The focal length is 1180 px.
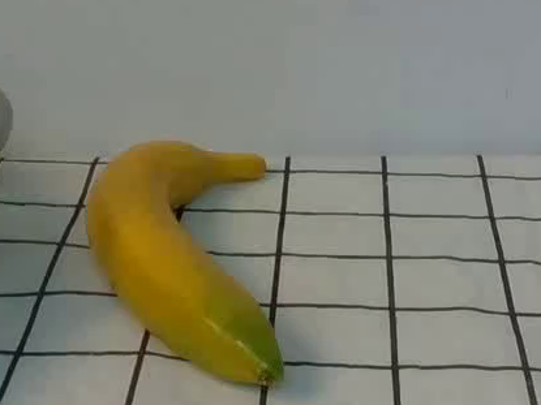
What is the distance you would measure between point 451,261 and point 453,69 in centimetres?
11.8

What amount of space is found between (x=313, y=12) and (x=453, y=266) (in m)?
0.148

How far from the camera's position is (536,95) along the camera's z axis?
58.9 centimetres

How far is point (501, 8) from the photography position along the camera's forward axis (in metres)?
0.568

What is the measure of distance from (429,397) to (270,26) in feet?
0.741

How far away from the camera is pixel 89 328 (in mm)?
461

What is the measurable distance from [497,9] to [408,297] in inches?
6.49

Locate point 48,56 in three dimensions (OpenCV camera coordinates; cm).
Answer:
(-11.0, -7.2, 58.6)

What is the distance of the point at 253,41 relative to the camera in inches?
22.81

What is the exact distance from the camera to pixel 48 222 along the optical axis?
1.770 feet

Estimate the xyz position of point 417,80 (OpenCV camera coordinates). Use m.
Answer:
(0.072, -0.060, 0.587)

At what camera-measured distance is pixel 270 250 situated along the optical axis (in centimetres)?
51.8

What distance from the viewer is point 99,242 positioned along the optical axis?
476 millimetres

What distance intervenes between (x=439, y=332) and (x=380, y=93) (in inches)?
6.63

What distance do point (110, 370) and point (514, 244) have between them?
192 mm

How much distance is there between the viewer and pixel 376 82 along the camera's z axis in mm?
587

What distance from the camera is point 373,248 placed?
517 millimetres

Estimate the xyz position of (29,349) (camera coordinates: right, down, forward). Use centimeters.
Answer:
(-9.3, 5.7, 44.9)
